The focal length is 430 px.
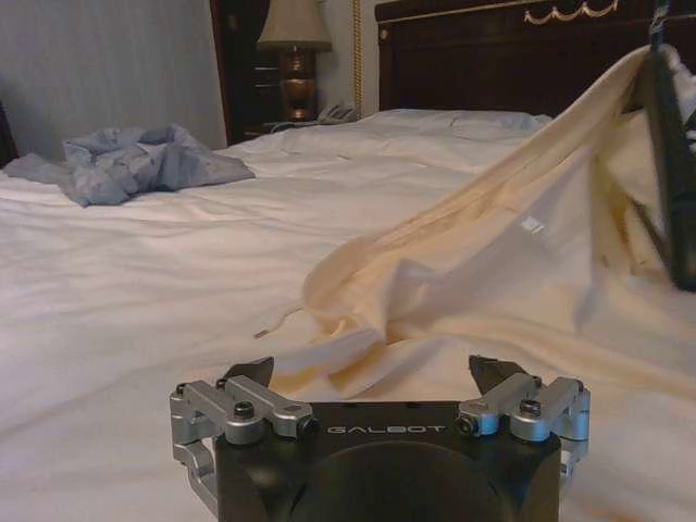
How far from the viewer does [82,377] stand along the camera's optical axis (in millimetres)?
316

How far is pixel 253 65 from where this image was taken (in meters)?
3.447

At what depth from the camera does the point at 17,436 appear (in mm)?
264

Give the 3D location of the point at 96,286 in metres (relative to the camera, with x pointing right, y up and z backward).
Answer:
(-0.268, -0.021, -0.450)

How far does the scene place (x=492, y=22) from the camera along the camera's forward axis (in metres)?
1.875

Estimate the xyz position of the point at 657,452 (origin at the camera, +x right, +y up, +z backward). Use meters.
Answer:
(0.165, -0.100, -0.229)

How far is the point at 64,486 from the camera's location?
0.226 m

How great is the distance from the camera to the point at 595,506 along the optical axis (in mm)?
212

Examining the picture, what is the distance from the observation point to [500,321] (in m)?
0.360

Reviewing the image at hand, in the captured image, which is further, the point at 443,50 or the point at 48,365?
the point at 443,50

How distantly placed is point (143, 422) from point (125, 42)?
11.568ft

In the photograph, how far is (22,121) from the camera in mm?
2704

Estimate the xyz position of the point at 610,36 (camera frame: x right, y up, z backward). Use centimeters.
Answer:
(97.8, 86.7, -159.6)

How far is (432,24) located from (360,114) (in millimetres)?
686

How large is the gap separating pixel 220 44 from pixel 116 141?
2866 millimetres

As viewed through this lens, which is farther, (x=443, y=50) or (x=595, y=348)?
(x=443, y=50)

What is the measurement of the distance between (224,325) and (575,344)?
294 mm

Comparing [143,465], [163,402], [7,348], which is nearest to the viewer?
[143,465]

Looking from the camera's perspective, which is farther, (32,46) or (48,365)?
(32,46)

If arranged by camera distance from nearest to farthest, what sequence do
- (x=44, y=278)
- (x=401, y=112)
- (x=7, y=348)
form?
(x=7, y=348)
(x=44, y=278)
(x=401, y=112)

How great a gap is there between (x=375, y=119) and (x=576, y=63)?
2.785 ft

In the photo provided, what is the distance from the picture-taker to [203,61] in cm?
342.8

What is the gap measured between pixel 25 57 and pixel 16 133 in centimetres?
46.8
